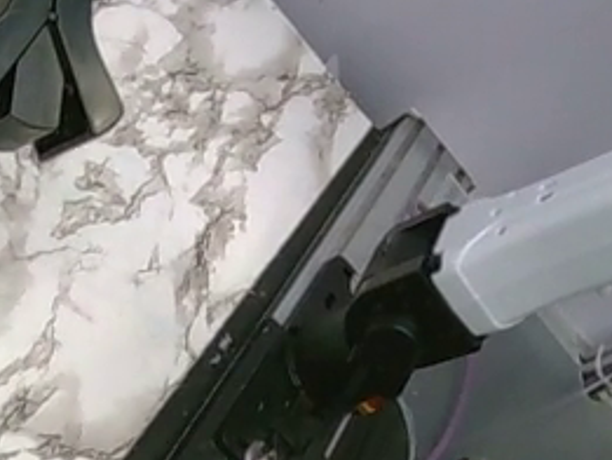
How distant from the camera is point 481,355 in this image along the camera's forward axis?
2.525 ft

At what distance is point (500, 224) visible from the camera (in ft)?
1.604

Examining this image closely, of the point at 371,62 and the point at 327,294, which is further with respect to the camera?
the point at 371,62

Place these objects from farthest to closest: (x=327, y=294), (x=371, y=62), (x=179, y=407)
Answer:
(x=371, y=62)
(x=327, y=294)
(x=179, y=407)

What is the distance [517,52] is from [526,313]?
34.1 centimetres

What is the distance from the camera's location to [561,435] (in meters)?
0.804

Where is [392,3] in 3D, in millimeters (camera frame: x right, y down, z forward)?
(68, -182, 796)

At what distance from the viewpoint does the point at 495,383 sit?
76.7 centimetres

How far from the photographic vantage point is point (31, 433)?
0.464 meters

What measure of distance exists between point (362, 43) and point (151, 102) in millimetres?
255

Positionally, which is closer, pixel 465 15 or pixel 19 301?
pixel 19 301

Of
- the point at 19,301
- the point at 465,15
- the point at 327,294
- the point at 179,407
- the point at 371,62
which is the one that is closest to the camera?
the point at 19,301

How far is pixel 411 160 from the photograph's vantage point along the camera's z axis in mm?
816

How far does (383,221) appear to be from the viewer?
755mm

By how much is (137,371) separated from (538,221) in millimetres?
236

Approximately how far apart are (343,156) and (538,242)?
306 mm

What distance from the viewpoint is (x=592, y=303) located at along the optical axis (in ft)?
2.831

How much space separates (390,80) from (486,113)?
0.087 metres

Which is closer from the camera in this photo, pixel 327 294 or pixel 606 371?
pixel 327 294

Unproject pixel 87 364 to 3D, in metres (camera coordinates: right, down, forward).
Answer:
(-0.124, 0.076, 0.508)

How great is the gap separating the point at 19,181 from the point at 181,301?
4.85 inches

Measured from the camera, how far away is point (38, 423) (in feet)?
1.541

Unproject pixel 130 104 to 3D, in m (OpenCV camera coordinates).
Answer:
(-0.117, -0.082, 0.618)
